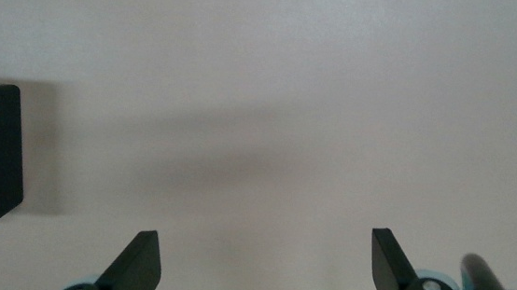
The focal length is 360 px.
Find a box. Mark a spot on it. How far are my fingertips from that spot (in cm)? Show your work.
Where the fingertips would meet: pixel (266, 235), depth ≈ 16.4 cm
Box: pixel (3, 149), depth ≈ 59.1 cm
Forward = object depth − fingertip depth = 59.1 − 16.4 = 42.7 cm
Right of the fingertips ≈ -46.2 cm
Down from the fingertips ≈ 1.6 cm
Straight-line distance = √(forward² + right² + down²) = √(42.7² + (-46.2)² + 1.6²) = 62.9 cm
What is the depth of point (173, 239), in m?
0.680
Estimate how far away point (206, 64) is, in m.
0.631
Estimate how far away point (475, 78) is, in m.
0.634
